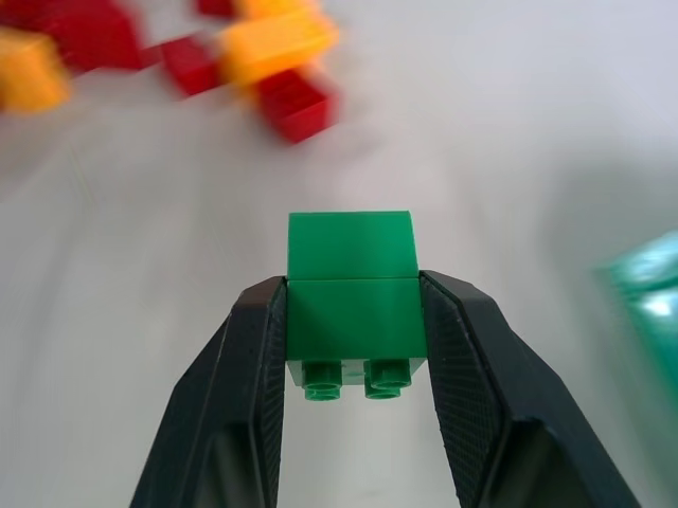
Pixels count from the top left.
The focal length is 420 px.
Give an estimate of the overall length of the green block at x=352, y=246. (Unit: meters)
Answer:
around 0.031 m
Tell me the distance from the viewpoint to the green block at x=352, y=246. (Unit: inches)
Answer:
4.0 in from the camera.
